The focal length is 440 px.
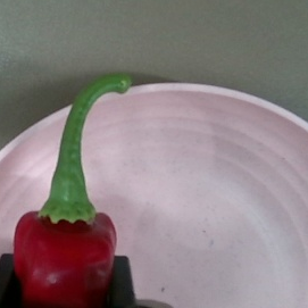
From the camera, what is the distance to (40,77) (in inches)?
7.33

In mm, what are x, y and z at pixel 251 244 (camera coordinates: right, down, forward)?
(43, 40, 207)

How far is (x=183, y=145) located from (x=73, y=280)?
83 millimetres

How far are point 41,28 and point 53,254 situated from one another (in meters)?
0.100

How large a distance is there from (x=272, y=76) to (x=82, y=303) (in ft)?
0.434

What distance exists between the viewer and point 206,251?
0.204 metres

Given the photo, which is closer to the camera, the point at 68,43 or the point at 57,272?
the point at 57,272

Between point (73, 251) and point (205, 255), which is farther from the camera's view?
point (205, 255)

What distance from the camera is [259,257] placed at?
0.209 meters

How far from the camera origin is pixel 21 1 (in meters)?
0.180

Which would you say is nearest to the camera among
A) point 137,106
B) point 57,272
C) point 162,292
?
point 57,272

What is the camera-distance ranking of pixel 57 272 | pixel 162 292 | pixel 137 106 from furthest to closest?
pixel 162 292 > pixel 137 106 > pixel 57 272

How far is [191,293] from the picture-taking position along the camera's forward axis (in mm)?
206

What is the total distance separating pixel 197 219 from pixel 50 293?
0.288 feet

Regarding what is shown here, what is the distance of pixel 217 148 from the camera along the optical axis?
7.69 inches

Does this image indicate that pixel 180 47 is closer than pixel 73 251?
No

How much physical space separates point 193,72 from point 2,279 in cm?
11.8

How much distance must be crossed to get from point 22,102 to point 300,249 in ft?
0.459

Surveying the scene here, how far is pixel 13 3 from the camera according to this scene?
0.180 m

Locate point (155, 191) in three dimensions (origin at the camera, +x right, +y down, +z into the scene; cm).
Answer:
(0.0, 1.6, 19.6)

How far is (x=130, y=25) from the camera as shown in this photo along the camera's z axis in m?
0.191

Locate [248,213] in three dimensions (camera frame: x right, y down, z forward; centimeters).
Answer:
(4.1, 2.6, 20.5)

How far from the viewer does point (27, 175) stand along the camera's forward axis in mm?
176
